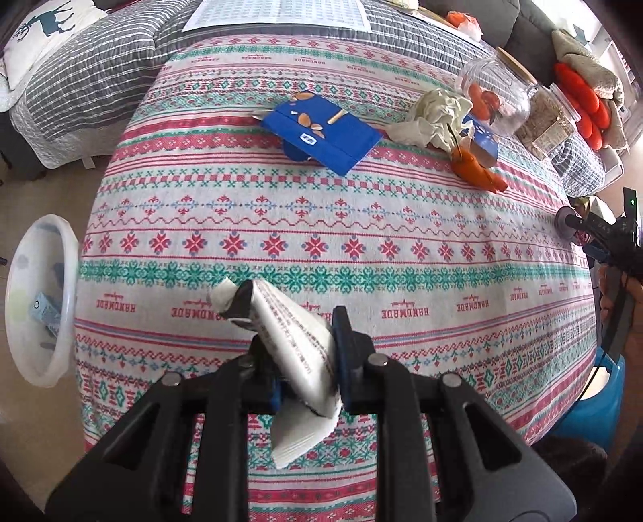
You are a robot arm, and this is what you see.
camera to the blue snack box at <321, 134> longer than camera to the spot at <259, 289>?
yes
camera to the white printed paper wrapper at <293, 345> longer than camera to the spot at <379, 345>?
no
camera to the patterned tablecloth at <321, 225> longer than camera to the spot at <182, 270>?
yes
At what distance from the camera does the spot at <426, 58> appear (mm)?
306 millimetres
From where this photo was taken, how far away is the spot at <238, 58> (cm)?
23.8 centimetres
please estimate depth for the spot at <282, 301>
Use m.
0.088 metres
